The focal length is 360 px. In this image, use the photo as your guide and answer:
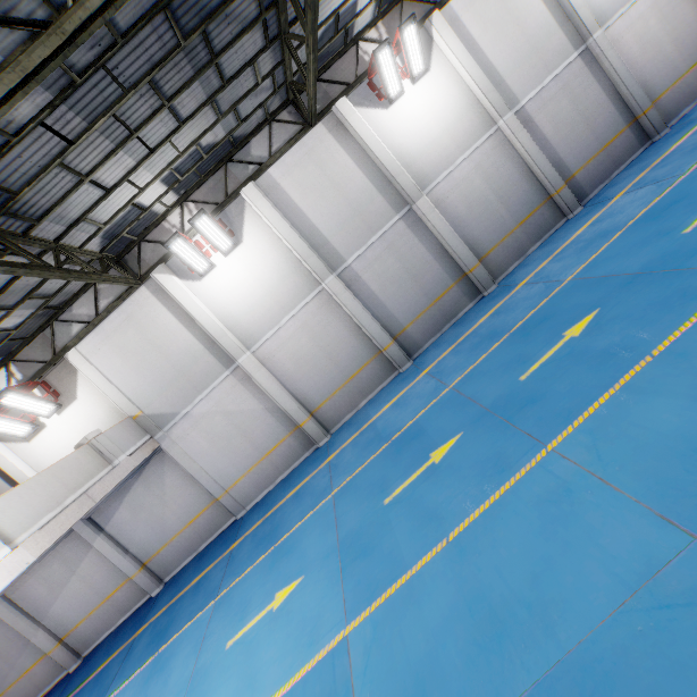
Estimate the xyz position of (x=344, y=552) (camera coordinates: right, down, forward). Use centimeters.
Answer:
(-8, 386, 695)

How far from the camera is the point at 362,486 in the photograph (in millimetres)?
8432

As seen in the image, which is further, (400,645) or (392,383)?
(392,383)

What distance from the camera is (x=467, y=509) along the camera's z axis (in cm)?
558

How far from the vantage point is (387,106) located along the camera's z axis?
38.6 ft

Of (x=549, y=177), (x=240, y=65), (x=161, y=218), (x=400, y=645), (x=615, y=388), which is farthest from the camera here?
(x=549, y=177)

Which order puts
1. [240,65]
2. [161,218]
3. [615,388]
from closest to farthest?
[615,388]
[240,65]
[161,218]

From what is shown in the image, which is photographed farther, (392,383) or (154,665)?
(392,383)

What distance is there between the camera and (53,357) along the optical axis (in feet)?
38.3

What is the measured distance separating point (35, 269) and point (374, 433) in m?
8.66

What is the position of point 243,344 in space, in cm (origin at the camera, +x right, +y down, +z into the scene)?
(-356, -14, 1227)

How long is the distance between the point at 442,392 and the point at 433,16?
11802 mm

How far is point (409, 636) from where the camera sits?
4.61m

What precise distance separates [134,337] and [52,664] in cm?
1239

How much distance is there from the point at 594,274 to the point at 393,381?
21.5 ft

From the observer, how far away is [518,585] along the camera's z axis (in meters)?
4.14

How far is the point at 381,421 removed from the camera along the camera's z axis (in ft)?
34.8

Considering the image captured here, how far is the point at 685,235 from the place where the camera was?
706 cm

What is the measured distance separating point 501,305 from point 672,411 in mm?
6901

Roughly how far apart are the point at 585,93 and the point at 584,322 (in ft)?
33.7

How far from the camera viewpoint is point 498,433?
6.44m

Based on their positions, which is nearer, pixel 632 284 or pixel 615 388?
pixel 615 388

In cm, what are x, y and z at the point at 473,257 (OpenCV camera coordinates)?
(429, -314, 1244)
